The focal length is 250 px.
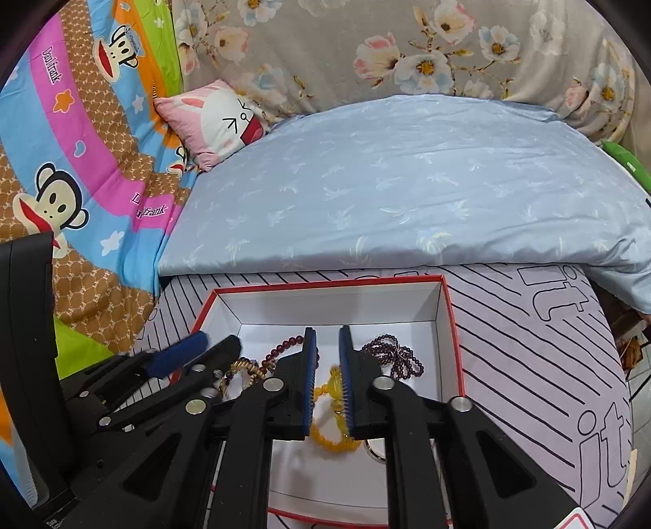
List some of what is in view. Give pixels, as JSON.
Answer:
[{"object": "purple string", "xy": [393, 354]}, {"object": "yellow bead strand", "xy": [332, 438]}]

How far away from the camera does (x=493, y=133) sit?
0.466 meters

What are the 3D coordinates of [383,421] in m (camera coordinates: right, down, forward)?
(0.017, 0.043, 0.064)

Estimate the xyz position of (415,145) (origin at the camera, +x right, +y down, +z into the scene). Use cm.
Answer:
(18.9, -27.7, 46.8)

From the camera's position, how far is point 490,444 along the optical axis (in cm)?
4.6

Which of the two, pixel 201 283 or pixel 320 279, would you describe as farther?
pixel 201 283

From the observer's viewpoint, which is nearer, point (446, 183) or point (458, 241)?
point (458, 241)

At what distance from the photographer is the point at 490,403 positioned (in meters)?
0.157

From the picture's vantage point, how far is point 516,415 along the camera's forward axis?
14.0cm

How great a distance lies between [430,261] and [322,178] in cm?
26.6

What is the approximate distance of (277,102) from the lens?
83.5 centimetres

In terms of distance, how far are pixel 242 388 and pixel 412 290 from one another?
0.189 meters

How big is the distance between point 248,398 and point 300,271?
0.251 metres

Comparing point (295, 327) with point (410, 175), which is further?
point (410, 175)

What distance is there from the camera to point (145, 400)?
0.254 feet

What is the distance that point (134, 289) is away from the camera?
1.218 feet

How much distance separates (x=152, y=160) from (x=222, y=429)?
757 mm

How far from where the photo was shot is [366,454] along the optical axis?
0.527ft
